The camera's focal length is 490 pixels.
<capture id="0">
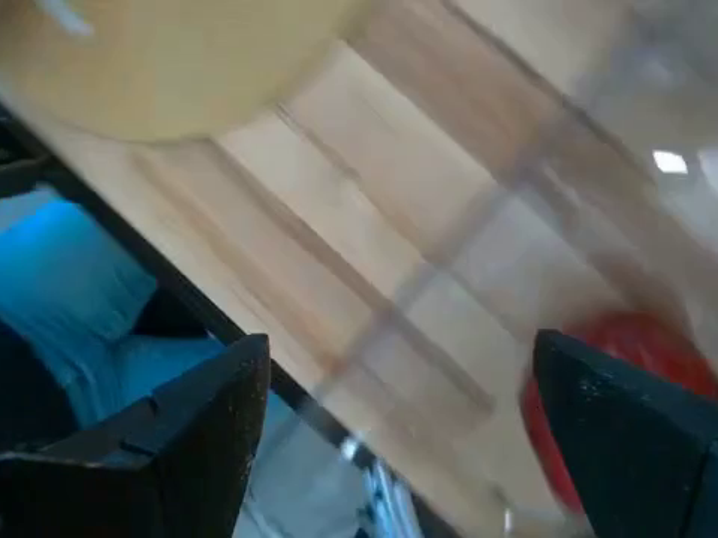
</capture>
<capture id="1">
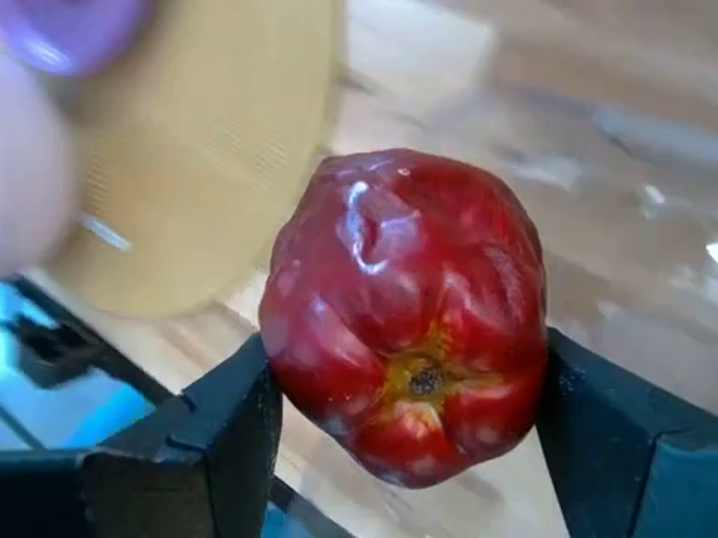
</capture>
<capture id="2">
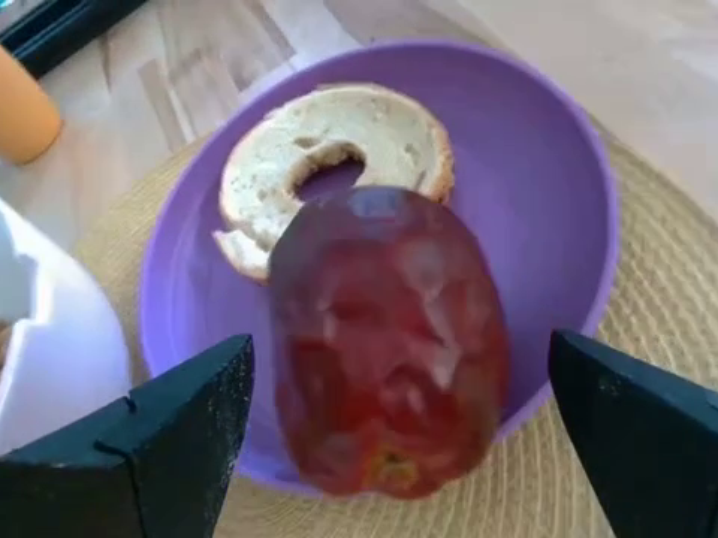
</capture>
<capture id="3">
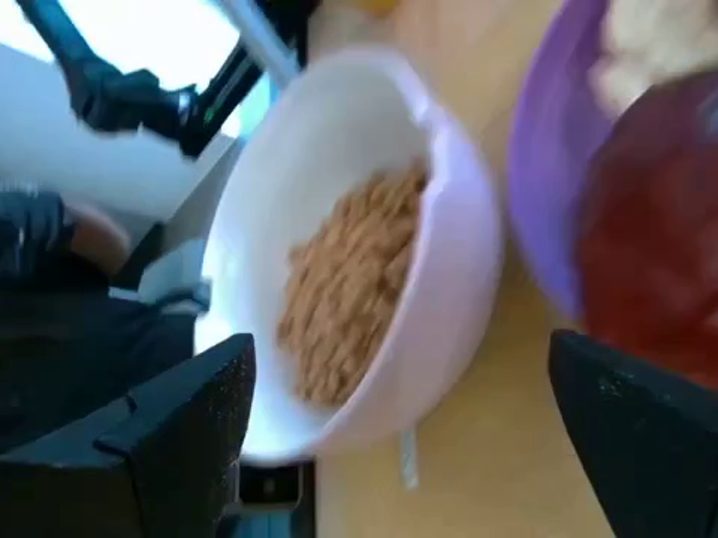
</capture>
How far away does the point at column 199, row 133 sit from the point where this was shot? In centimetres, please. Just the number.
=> 64.4
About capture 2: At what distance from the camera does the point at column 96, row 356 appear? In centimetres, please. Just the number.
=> 16.4
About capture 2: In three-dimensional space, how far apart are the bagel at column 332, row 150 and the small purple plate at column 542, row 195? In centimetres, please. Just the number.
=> 9.5
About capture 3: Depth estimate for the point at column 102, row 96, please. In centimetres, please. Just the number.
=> 54.8
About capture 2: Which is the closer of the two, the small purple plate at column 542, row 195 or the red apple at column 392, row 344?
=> red apple
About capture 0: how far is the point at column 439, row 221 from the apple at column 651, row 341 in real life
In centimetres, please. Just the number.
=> 10.7
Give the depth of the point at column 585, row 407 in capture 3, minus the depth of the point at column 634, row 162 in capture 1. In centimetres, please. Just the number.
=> -13.0
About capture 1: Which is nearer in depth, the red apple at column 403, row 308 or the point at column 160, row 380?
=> red apple at column 403, row 308
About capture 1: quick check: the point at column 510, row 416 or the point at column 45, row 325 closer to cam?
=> point at column 510, row 416
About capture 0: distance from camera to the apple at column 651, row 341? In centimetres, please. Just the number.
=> 20.2
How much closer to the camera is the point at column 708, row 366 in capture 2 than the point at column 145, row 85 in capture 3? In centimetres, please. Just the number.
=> 43.7
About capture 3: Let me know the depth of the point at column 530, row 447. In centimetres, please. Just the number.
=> 20.1
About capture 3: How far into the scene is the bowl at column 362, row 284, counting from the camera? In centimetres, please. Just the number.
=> 22.5
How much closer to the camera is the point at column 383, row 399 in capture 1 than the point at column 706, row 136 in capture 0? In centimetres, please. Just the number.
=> 10.2
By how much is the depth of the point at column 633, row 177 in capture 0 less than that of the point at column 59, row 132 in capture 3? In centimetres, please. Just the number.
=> 251.2
